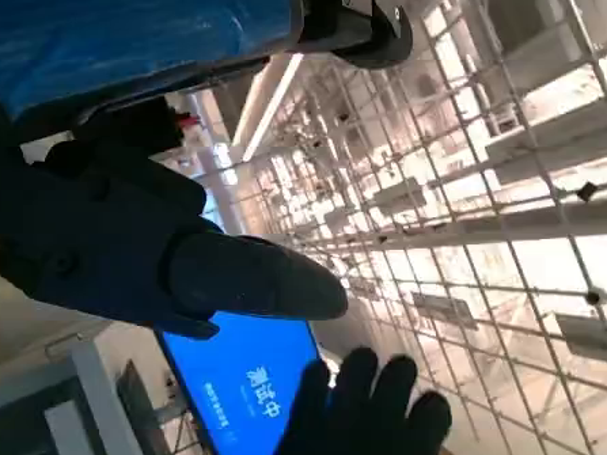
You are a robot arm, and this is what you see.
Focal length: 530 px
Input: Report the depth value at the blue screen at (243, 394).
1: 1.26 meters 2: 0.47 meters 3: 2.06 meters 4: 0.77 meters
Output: 1
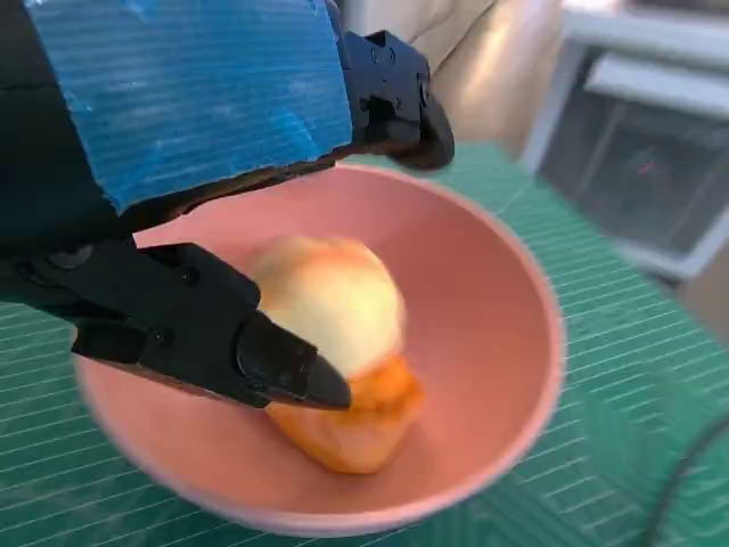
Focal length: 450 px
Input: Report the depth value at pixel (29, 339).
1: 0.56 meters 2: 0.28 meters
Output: 2
